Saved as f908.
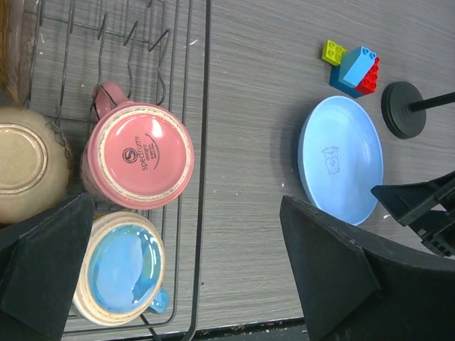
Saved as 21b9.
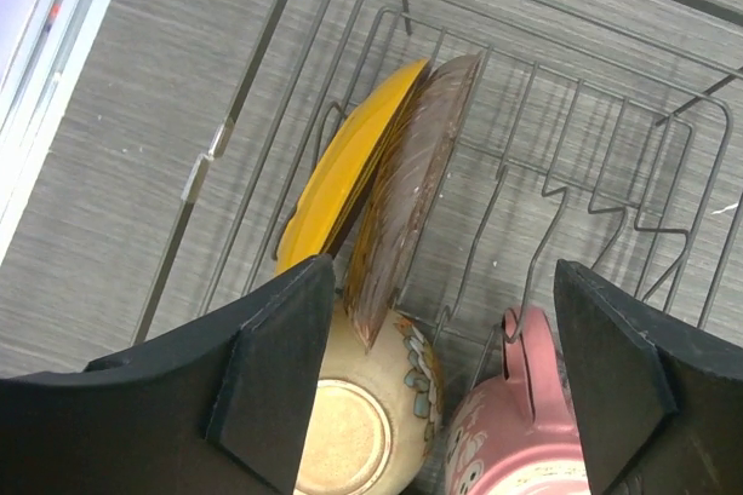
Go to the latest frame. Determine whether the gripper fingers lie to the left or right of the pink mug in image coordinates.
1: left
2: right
1
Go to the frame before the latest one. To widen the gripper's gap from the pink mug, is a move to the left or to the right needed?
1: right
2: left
1
